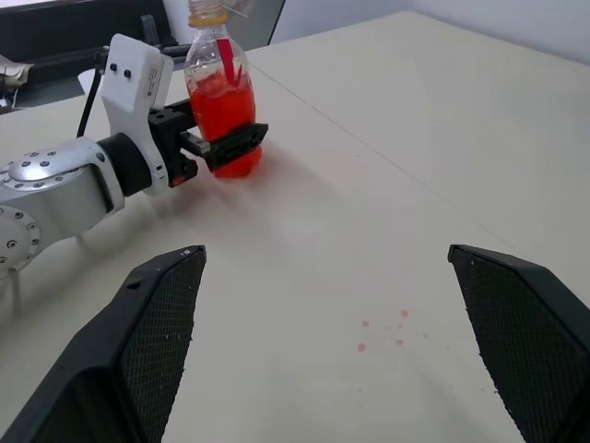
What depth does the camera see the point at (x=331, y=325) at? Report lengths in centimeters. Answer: 25.1 centimeters
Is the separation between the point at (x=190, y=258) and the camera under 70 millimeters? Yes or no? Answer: No
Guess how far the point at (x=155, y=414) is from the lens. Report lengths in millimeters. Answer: 69 millimeters
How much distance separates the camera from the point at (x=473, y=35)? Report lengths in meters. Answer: 0.646 meters
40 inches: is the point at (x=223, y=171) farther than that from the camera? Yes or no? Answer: No
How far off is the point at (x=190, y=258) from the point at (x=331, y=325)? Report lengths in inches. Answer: 7.0 inches
